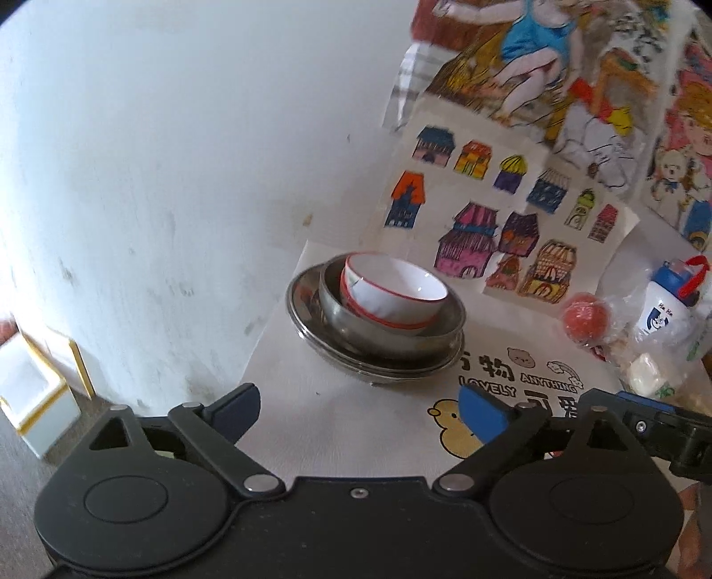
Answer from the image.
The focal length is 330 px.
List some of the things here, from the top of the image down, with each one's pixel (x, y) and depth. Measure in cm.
- paper with house drawings: [470, 201], 40.2 cm
- white bowl: [397, 293], 23.8 cm
- metal plate: [304, 308], 27.3 cm
- red ball: [585, 318], 39.5 cm
- stainless steel bowl: [440, 337], 24.5 cm

